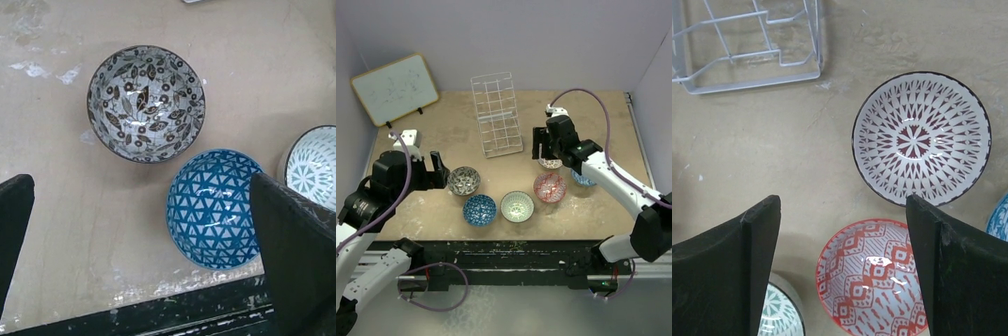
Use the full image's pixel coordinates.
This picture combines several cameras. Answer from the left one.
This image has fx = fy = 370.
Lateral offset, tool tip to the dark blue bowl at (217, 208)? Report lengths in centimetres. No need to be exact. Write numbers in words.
seven centimetres right
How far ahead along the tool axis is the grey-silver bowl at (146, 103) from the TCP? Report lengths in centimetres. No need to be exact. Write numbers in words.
twenty-one centimetres
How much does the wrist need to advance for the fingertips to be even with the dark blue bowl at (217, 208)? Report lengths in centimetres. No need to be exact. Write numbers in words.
twelve centimetres
